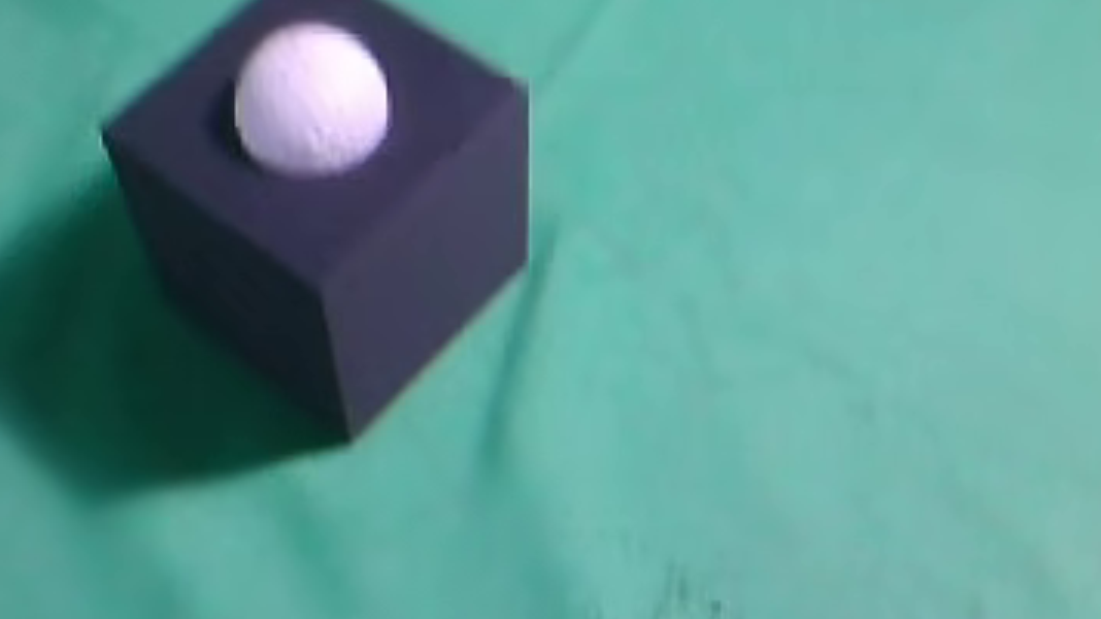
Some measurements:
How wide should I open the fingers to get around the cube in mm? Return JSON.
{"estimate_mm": 114}
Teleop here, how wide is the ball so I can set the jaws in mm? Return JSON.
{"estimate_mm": 39}
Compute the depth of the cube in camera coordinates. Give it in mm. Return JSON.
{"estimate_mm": 386}
